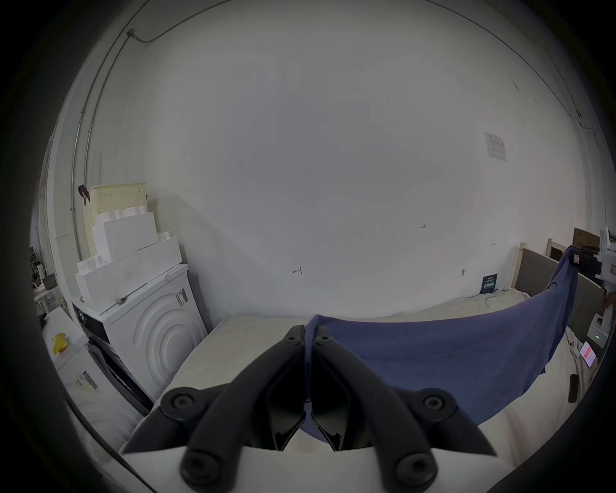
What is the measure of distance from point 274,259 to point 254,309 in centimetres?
33.4

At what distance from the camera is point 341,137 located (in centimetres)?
71.6

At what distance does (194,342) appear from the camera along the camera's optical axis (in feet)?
2.54

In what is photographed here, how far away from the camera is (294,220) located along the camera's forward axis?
0.83 metres

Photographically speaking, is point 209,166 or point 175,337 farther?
point 209,166

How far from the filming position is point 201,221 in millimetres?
875

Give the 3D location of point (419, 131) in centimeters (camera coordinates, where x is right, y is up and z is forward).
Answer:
(54.3, 56.9, 66.6)

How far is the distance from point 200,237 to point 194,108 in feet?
2.51

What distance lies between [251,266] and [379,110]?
100.4cm

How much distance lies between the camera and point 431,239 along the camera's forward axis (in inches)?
31.43

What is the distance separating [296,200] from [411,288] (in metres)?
0.75

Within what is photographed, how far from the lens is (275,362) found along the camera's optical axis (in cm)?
6.9

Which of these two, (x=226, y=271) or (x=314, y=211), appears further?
(x=226, y=271)

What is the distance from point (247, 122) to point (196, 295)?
1.04 meters

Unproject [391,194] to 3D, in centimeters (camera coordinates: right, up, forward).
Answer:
(38.4, 24.2, 76.3)

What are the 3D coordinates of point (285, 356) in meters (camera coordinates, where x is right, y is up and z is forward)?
(-0.011, -0.051, 0.074)

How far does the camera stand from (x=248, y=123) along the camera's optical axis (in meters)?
0.72

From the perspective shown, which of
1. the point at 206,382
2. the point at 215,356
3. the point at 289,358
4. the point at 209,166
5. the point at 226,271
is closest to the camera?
the point at 289,358

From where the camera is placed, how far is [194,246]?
3.005ft

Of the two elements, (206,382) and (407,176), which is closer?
(206,382)

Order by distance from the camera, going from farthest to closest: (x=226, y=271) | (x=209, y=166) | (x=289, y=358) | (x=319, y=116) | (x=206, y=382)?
(x=226, y=271), (x=209, y=166), (x=319, y=116), (x=206, y=382), (x=289, y=358)

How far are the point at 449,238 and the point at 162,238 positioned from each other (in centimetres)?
150.1

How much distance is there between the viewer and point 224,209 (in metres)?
0.85
